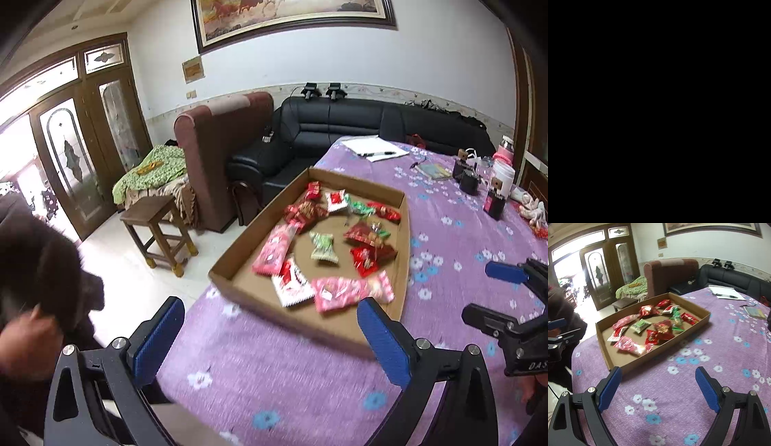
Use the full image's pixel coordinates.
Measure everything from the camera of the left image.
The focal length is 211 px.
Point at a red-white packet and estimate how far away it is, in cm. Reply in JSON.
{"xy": [293, 281], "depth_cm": 23.7}
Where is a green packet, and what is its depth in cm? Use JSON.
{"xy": [323, 247], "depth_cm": 26.1}
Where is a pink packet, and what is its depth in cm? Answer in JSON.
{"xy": [345, 289], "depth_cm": 21.5}
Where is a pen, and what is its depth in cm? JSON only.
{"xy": [376, 151], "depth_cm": 56.2}
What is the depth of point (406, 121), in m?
1.101
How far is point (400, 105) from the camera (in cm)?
114.0
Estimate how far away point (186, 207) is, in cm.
147.6
